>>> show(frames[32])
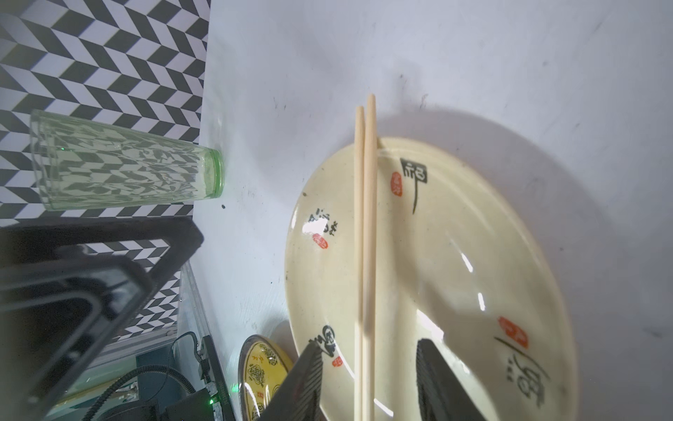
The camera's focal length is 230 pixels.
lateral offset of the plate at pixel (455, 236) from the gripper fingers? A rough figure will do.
38 mm right
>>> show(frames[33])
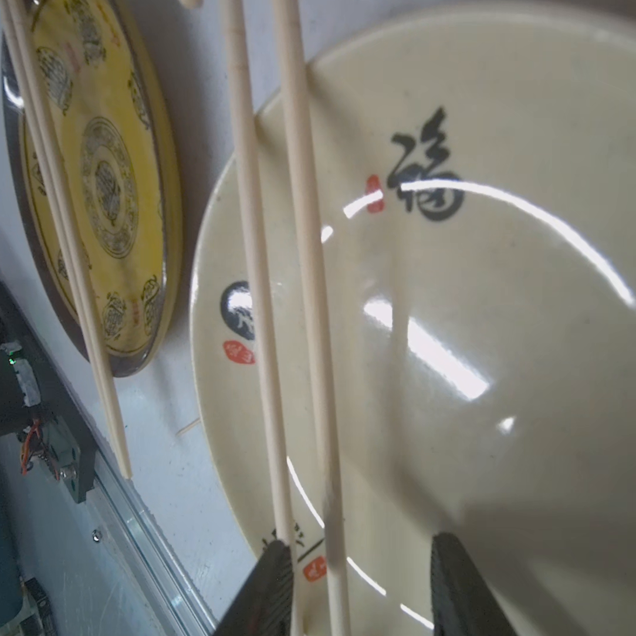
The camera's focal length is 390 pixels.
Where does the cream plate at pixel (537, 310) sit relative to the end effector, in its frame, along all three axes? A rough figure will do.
36 mm right / 59 mm up / 5 mm forward
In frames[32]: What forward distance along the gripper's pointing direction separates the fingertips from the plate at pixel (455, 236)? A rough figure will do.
16 mm
